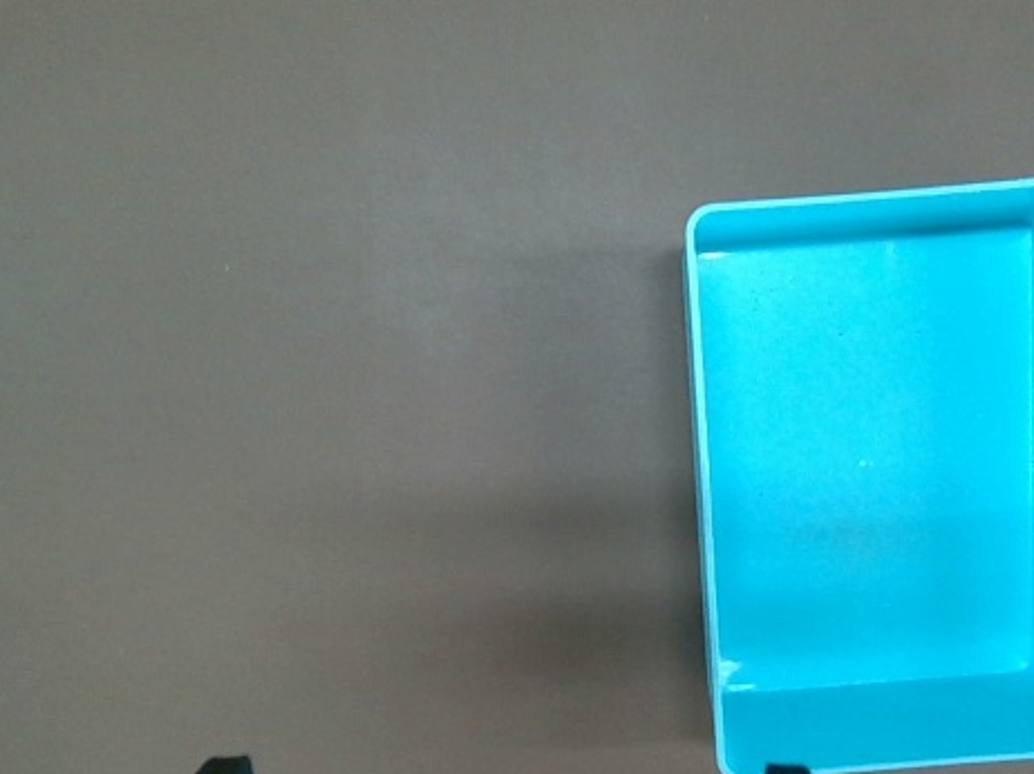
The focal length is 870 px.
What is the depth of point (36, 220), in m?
0.55
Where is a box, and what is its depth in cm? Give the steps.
Pixel: (927, 723)
Opposite edges: (915, 191), (949, 763)
Span in the image = √((949 − 915)² + (763 − 191)²) = 573 px
Physical span ≈ 32.3 cm
Distance = focal length × physical span ÷ span in the image = 870 × 32.3 ÷ 573 = 49.0 cm
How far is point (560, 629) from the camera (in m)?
0.58
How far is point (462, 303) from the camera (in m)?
0.55
